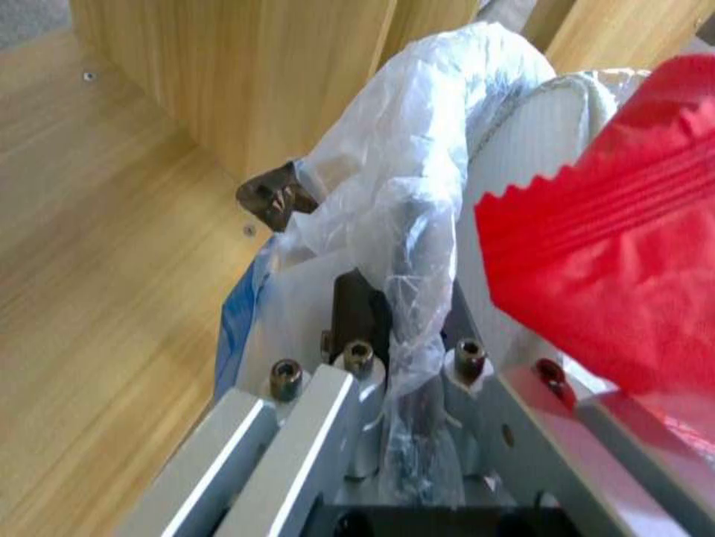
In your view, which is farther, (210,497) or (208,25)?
(208,25)

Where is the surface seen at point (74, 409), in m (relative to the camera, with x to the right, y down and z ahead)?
(-0.233, 0.085, 0.297)

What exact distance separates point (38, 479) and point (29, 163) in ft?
0.830

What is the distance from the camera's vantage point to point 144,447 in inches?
11.87

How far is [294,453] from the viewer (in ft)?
0.236

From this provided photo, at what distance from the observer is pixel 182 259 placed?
38.8 centimetres

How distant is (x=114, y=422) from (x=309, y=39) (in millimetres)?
297

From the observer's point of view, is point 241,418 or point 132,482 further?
point 132,482

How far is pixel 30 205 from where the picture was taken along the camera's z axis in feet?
1.183

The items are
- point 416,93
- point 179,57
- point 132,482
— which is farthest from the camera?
point 179,57

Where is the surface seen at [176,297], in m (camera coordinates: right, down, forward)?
(-0.182, 0.019, 0.368)

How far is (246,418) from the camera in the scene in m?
0.082

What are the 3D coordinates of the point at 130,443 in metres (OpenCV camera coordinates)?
(-0.188, 0.107, 0.300)

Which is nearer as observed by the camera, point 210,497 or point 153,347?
point 210,497

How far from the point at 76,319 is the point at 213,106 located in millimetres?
215

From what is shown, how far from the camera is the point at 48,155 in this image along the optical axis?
0.391m

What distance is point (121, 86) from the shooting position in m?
0.460

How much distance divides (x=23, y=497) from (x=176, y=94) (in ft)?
1.093

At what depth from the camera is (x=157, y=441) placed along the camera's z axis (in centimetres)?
30.7

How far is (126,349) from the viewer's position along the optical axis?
330 millimetres

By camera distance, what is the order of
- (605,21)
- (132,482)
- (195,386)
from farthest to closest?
(605,21)
(195,386)
(132,482)

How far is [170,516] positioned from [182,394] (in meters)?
0.297

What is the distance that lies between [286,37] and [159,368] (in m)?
0.255
